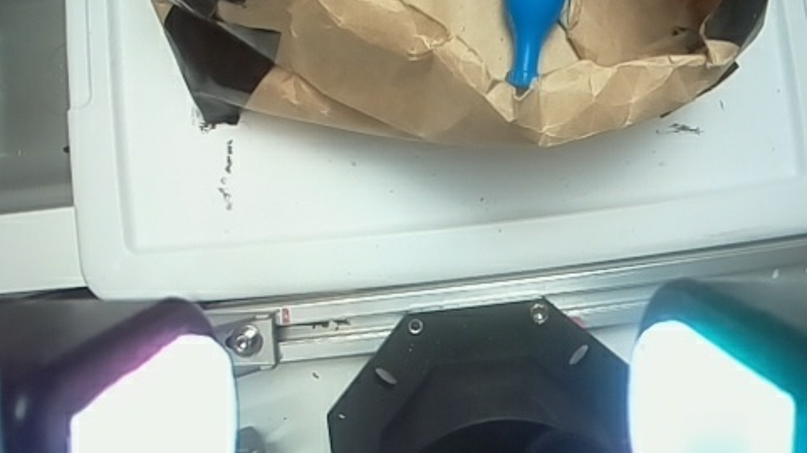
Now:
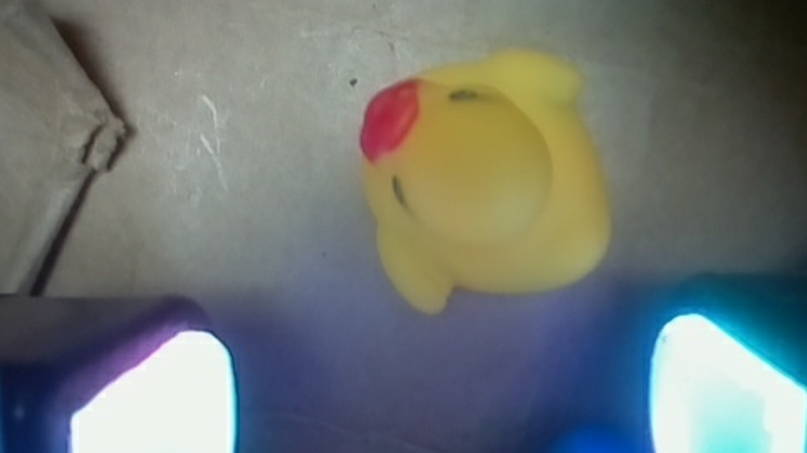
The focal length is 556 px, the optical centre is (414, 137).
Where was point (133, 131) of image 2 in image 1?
out of view
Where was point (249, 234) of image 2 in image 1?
out of view
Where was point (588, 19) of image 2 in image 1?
out of view
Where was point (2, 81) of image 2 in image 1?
out of view
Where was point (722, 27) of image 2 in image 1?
out of view
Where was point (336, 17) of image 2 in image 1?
out of view
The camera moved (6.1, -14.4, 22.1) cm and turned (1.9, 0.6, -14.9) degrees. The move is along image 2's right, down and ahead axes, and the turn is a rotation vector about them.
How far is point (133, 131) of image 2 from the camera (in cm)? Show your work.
Same point in image 1: out of view, so can't triangulate
Estimated depth: about 8.2 cm
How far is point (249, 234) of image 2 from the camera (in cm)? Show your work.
Same point in image 1: out of view, so can't triangulate
Estimated depth: about 8.1 cm
